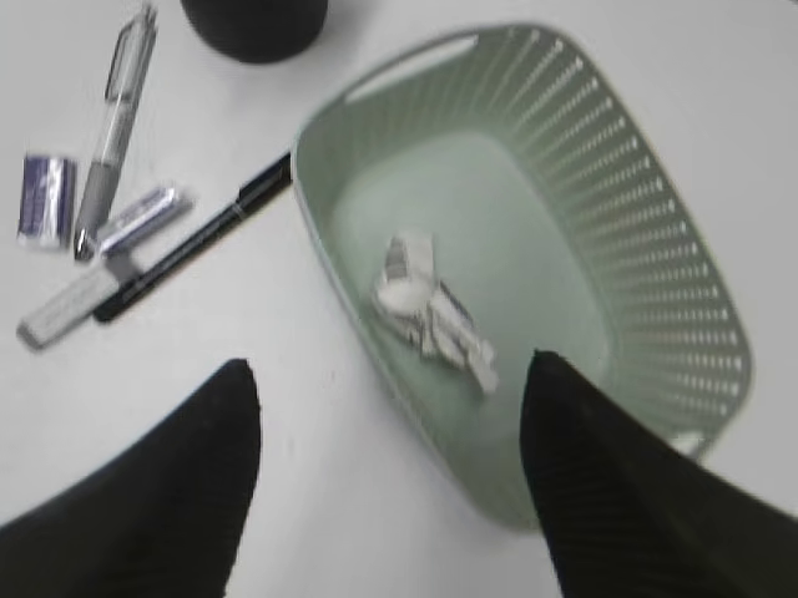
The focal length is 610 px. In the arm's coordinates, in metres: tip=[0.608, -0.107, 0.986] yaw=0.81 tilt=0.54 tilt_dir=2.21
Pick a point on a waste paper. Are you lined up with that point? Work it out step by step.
Waste paper: at (430, 312)
Going straight down, the gripper lands at: (347, 365)
Offset right in the picture ≈ 0.042 m
Offset up in the picture ≈ 0.028 m
Picture right, in the arm's axes = (cos(yaw), sin(yaw)) = (cos(0.81), sin(0.81)) = (0.689, 0.724)
Picture up, in the arm's axes = (-sin(yaw), cos(yaw)) = (-0.724, 0.689)
Move = offset right * picture right + offset up * picture up = 0.042 * (0.689, 0.724) + 0.028 * (-0.724, 0.689) = (0.009, 0.050) m
New position = tip + move = (0.608, -0.107) + (0.009, 0.050) = (0.617, -0.057) m
Length of the move = sqrt(0.009^2 + 0.050^2) = 0.051 m
Lined up (within 0.02 m)? 0.051 >= 0.02, so no
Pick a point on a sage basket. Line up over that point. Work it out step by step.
Sage basket: at (648, 212)
Going straight down, the gripper lands at: (347, 365)
Offset right in the picture ≈ 0.140 m
Offset up in the picture ≈ 0.073 m
Picture right, in the arm's axes = (cos(yaw), sin(yaw)) = (cos(0.81), sin(0.81)) = (0.689, 0.724)
Picture up, in the arm's axes = (-sin(yaw), cos(yaw)) = (-0.724, 0.689)
Move = offset right * picture right + offset up * picture up = 0.140 * (0.689, 0.724) + 0.073 * (-0.724, 0.689) = (0.044, 0.152) m
New position = tip + move = (0.608, -0.107) + (0.044, 0.152) = (0.652, 0.045) m
Length of the move = sqrt(0.044^2 + 0.152^2) = 0.158 m
Already lined up (within 0.02 m)? 0.158 >= 0.02, so no
